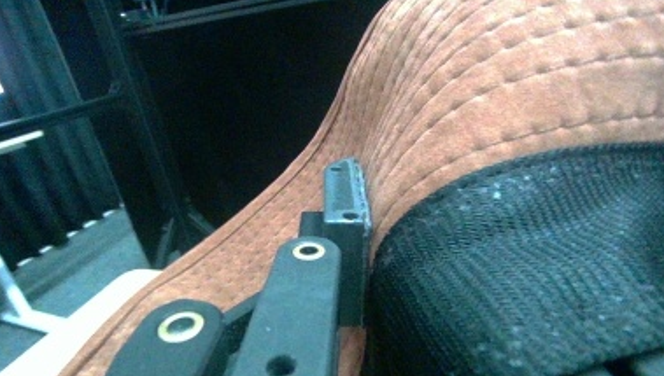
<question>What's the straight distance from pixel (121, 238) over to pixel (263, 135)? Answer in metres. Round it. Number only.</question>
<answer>1.30</answer>
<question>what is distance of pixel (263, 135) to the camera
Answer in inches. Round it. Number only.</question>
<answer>50</answer>
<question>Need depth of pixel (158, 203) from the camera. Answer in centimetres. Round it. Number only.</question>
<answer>149</answer>
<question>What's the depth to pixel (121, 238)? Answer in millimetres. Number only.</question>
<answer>2080</answer>
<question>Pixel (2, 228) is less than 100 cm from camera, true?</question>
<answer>No.</answer>
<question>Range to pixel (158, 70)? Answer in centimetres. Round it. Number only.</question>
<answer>133</answer>
